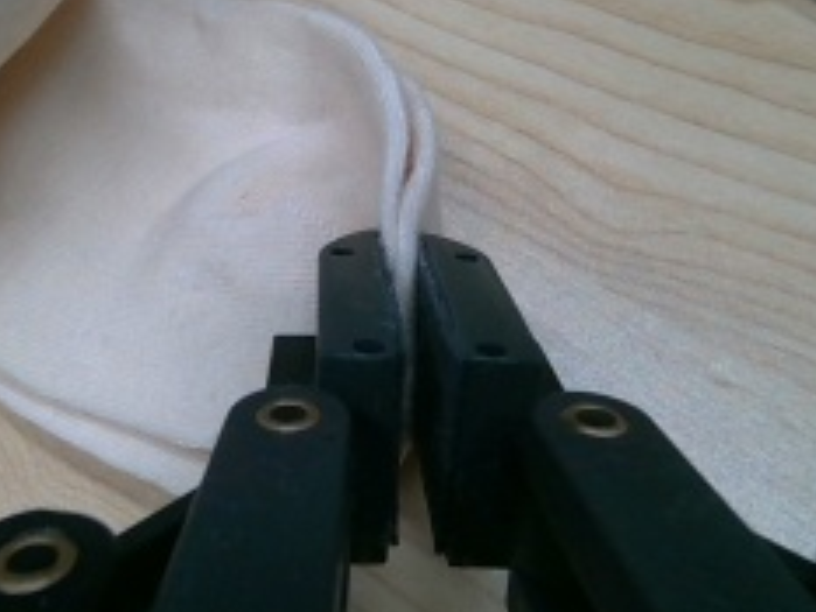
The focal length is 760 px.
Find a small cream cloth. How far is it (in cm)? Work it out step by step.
Position in the image: (197, 131)
Endpoints: (38, 425), (307, 12)
Size in pixels = sqrt((307 - 38)^2 + (425 - 12)^2) = 493 px
Real size: about 8.0 cm
Depth = focal length * real size / size in pixels = 760 * 8.0 / 493 = 12.3 cm
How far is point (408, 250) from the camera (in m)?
0.10
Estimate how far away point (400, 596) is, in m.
0.10
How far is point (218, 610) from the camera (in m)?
0.05
